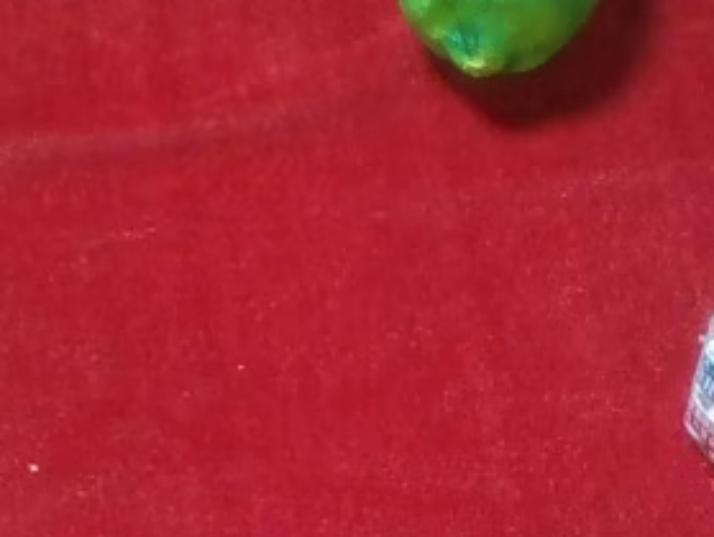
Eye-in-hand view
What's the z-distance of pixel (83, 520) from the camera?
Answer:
Somewhere near 0.367 meters.
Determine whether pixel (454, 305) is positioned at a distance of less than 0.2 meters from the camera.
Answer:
no
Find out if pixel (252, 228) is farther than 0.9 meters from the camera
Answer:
no
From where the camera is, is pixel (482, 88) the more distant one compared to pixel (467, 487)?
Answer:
yes
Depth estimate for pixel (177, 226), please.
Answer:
0.416 meters.
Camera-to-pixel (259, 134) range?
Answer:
The camera is 0.433 meters from pixel (259, 134).
